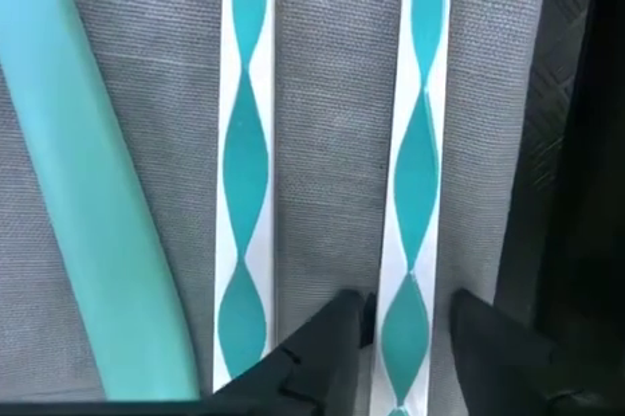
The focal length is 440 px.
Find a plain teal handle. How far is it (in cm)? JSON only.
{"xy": [81, 201], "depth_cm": 8.7}
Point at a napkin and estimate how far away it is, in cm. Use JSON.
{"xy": [315, 160], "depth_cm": 8.8}
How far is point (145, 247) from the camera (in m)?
0.093
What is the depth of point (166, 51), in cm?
8.0
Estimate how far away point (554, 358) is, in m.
0.069
